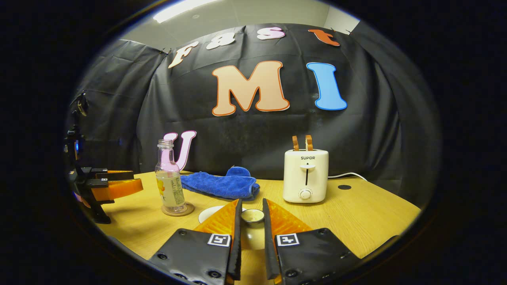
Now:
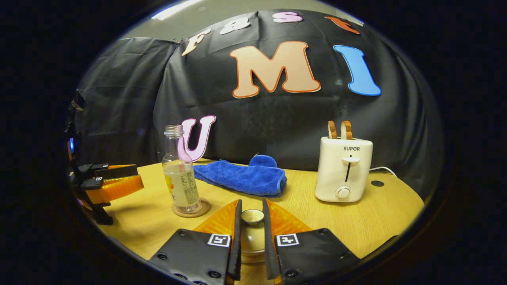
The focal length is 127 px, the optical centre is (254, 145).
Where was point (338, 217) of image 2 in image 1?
[303, 216]
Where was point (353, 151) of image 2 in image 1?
[309, 160]
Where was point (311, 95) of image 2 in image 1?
[280, 113]
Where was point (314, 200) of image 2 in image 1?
[282, 202]
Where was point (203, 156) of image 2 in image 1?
[184, 169]
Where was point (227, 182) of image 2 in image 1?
[207, 189]
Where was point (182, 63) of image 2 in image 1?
[168, 76]
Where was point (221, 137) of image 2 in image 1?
[201, 151]
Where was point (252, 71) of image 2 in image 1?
[230, 91]
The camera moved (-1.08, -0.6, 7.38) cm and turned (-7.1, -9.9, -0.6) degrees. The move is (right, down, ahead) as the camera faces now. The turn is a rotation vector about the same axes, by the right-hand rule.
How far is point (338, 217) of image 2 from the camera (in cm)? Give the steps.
Match in image 1: (303, 216)
Lens distortion: too large to triangulate
Depth by eye ≈ 18.5 cm
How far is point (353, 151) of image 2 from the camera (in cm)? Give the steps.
Match in image 1: (309, 160)
Lens distortion: too large to triangulate
Depth by eye ≈ 20.8 cm
